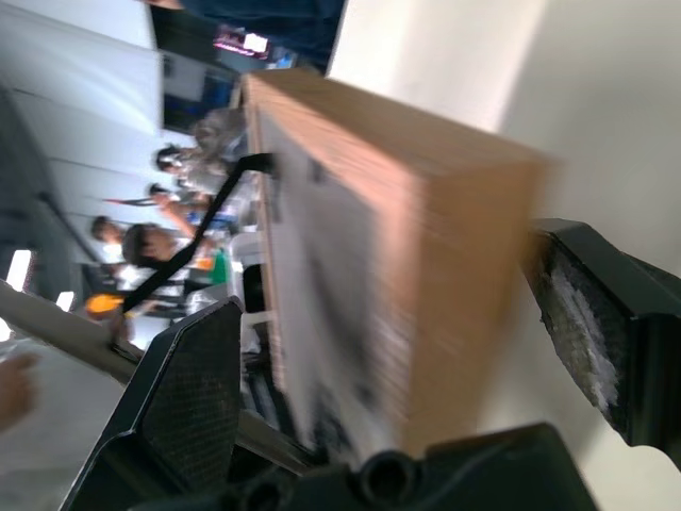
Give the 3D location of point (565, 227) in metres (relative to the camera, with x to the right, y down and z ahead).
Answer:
(0.044, -0.005, 0.079)

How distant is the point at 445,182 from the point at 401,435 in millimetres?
51

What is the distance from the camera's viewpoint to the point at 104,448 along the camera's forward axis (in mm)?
61

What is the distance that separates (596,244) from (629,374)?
0.076 feet

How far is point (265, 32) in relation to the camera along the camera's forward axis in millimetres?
883

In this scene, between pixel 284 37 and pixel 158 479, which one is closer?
pixel 158 479

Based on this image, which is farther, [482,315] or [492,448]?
[482,315]

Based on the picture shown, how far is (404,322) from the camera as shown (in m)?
0.076

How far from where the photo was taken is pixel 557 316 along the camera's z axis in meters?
0.080

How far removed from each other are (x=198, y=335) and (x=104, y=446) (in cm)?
2.6

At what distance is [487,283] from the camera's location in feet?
0.265

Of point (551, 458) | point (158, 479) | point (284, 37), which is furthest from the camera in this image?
point (284, 37)

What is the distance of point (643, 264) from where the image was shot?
0.070m

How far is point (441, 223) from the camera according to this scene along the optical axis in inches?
2.79

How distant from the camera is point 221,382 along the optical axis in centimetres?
9.2

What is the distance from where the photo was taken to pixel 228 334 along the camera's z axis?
97 mm

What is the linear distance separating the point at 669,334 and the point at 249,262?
201mm

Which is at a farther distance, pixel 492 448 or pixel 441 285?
pixel 441 285

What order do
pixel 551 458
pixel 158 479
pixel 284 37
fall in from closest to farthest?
pixel 551 458 → pixel 158 479 → pixel 284 37

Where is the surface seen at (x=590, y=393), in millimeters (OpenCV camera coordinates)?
(45, 25, 74)

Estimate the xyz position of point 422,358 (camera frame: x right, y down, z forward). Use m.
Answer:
(0.016, 0.019, 0.079)

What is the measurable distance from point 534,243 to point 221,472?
0.078 metres

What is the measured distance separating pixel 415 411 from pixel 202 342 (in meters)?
0.045
